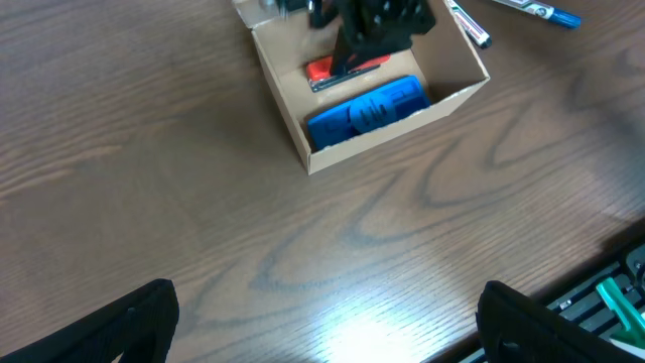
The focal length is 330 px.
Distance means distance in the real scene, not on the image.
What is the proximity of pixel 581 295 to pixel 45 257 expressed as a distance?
1.954 ft

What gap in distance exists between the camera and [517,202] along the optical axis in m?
0.393

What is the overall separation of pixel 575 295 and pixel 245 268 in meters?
0.369

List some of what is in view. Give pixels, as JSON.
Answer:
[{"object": "blue-capped pen", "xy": [543, 12]}, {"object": "white pen", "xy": [466, 23]}]

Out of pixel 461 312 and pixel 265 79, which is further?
pixel 265 79

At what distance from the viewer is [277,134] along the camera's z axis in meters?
0.394

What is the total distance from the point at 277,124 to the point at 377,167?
0.131 m

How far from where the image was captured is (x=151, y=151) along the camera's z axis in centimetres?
38.4

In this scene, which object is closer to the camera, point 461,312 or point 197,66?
point 461,312

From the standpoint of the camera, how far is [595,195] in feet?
1.307

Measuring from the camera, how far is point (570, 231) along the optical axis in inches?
15.33

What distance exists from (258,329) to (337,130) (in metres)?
0.237

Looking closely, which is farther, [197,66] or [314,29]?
[197,66]

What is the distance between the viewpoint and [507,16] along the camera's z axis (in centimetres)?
43.6

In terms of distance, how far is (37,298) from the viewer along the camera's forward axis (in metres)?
0.351

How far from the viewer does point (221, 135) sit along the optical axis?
1.283ft

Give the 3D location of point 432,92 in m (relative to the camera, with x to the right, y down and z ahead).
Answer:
(0.136, -0.114, 0.412)

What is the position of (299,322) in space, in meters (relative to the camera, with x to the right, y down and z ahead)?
(-0.028, 0.154, 0.359)
